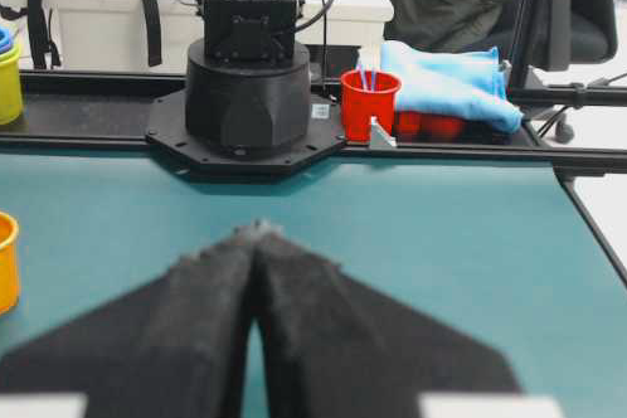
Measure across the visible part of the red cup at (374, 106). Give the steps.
True span ≈ 5.5 cm
Endpoints: (341, 106), (394, 106)
Apparent span = 394 - 341 = 53 px
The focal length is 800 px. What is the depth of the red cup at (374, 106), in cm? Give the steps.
Depth = focal length * true span / apparent span = 800 * 5.5 / 53 = 83.0 cm
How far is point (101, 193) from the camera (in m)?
0.76
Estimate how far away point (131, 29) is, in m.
1.46
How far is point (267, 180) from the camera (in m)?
0.78
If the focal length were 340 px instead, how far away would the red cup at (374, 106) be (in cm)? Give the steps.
Depth = focal length * true span / apparent span = 340 * 5.5 / 53 = 35.3 cm
